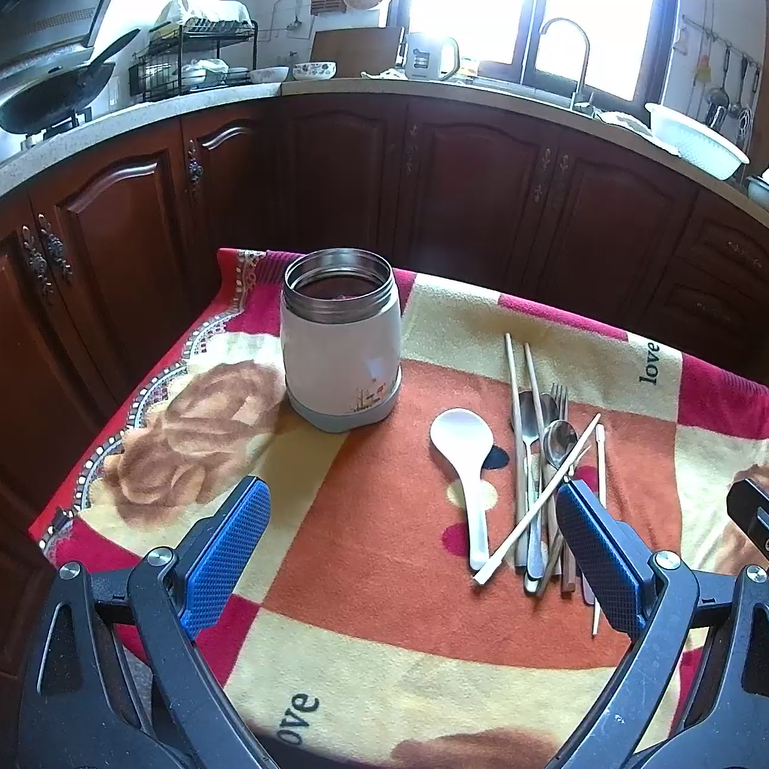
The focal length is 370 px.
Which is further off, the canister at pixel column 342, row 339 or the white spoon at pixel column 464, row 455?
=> the white spoon
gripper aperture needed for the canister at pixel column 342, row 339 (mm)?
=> 94 millimetres
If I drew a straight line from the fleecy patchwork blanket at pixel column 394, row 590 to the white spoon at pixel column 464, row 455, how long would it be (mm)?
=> 125 millimetres
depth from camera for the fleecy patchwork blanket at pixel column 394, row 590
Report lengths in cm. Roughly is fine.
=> 23 centimetres
